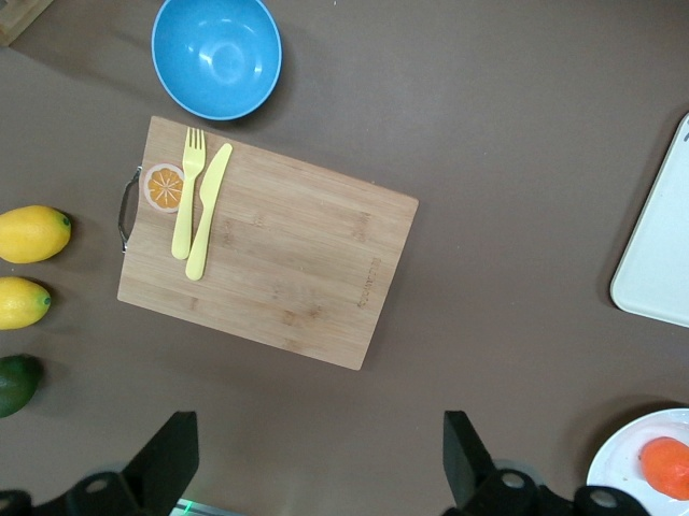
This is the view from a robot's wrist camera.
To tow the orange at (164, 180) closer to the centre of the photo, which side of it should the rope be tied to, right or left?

right

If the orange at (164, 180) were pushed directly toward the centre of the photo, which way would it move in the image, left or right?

right

